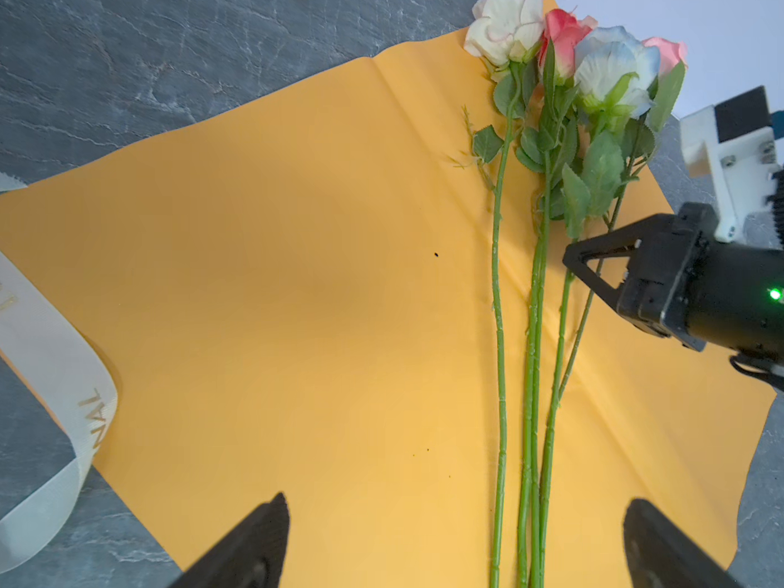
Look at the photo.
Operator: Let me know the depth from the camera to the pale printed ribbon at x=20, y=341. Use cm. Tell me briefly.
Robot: 18.1 centimetres or so.
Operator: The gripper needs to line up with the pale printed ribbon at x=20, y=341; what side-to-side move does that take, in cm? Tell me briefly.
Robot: Approximately 20.4 centimetres left.
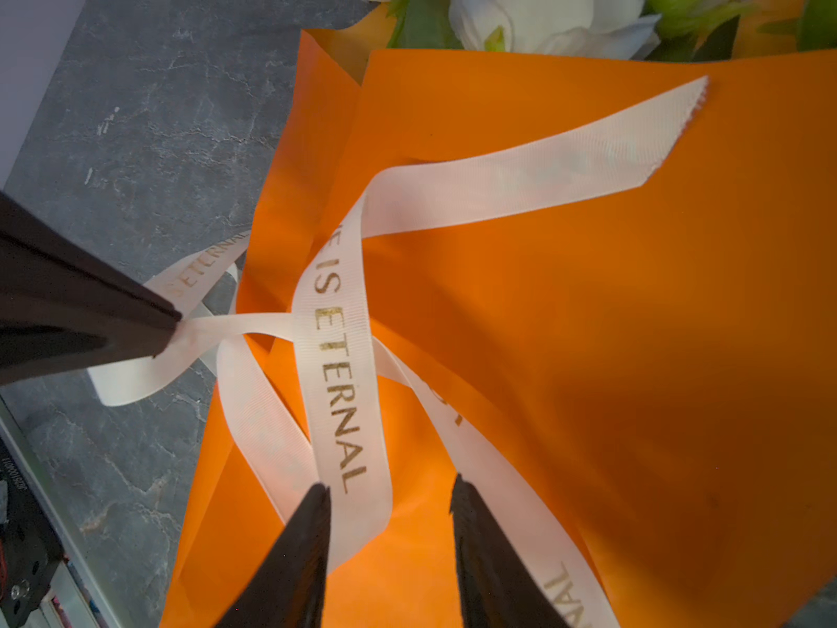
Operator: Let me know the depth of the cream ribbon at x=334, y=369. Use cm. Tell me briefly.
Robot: 11.8 centimetres or so.
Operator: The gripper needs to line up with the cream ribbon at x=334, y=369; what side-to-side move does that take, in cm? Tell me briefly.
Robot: Approximately 1.7 centimetres left.
